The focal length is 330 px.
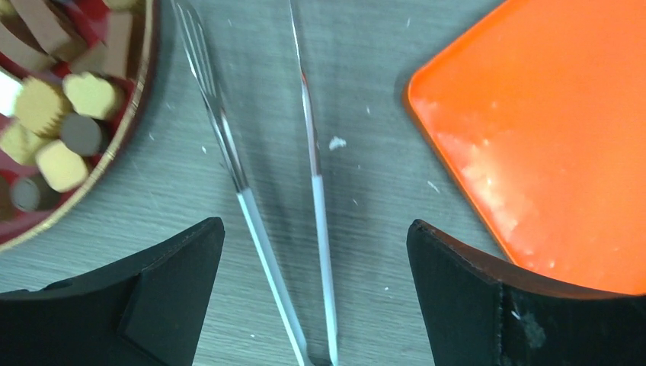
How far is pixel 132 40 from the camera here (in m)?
0.180

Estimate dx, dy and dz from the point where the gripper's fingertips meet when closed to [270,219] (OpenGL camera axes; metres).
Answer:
(-0.027, -0.002, -0.060)

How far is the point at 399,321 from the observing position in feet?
0.690

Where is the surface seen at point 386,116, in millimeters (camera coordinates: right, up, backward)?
(41, 43, -200)

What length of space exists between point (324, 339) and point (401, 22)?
203mm

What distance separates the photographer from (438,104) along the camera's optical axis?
194 mm

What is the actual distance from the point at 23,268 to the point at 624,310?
301mm

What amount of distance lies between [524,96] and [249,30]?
16.8cm

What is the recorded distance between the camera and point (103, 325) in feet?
0.223

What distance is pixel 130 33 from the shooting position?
178mm

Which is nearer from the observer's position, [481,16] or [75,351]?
[75,351]

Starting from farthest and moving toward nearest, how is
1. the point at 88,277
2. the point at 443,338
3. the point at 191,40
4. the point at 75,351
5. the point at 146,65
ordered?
the point at 191,40 → the point at 146,65 → the point at 443,338 → the point at 88,277 → the point at 75,351

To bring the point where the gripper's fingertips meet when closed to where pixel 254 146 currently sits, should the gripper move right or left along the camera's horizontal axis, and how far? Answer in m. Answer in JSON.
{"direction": "left", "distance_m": 0.037}

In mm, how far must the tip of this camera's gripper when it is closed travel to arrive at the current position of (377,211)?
68

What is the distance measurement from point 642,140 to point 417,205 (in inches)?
5.30

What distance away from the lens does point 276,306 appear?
214mm

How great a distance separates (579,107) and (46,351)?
9.93 inches

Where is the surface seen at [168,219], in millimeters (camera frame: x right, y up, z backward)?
(-97, -21, -212)

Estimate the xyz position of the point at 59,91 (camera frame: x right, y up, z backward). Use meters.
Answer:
(-0.149, 0.055, -0.187)

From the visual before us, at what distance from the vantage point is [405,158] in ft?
0.661

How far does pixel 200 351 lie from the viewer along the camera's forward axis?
21.9 centimetres

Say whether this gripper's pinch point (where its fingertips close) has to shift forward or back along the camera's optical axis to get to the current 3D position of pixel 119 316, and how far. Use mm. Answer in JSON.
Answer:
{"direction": "back", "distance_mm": 75}

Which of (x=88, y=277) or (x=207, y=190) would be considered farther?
(x=207, y=190)

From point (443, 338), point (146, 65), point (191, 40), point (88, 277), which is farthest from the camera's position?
point (191, 40)

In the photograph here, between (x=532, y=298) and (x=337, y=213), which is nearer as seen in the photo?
(x=532, y=298)

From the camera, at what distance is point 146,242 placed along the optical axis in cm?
21.4

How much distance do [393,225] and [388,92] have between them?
0.266 feet
